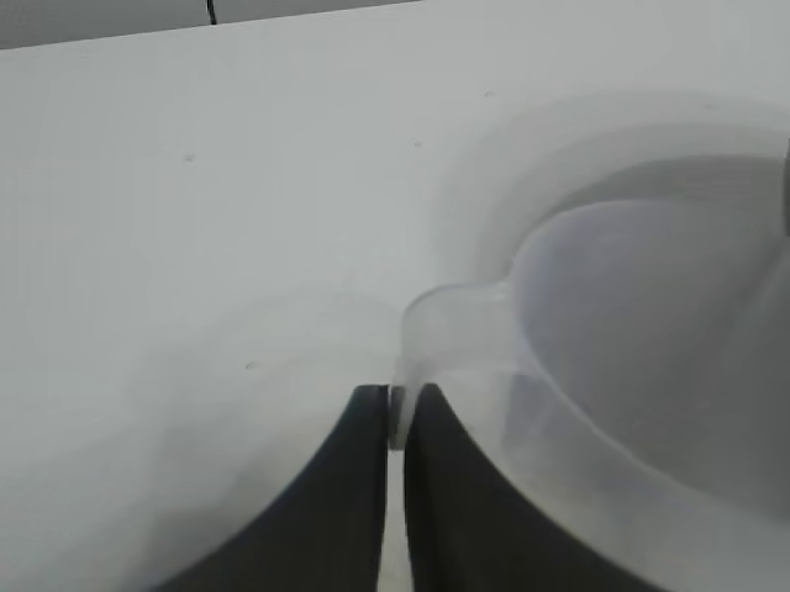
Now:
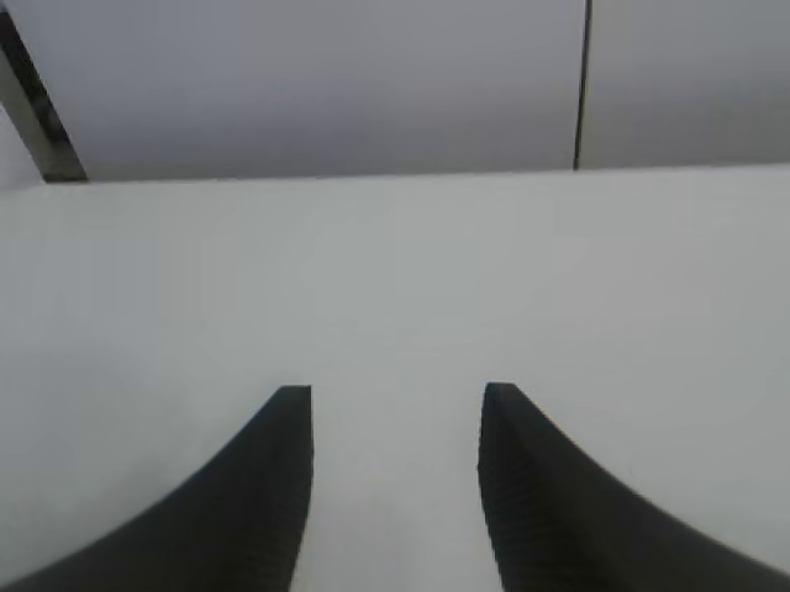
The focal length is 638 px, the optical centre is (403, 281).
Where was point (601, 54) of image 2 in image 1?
out of view
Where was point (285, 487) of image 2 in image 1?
on the gripper
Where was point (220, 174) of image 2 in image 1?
out of view
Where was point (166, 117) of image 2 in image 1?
out of view
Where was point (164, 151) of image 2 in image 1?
out of view
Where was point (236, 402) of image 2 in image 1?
out of view
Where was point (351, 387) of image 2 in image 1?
out of view
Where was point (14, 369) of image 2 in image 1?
out of view
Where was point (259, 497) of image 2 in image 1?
on the gripper
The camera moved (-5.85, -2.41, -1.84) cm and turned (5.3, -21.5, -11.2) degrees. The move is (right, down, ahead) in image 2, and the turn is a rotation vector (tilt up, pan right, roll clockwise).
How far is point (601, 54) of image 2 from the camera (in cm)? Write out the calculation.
In image 1: out of view, so can't triangulate
Estimated depth ≈ 42.8 cm
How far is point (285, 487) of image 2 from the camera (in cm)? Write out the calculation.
In image 1: it moves with the camera, so can't triangulate
Estimated depth ≈ 9.9 cm
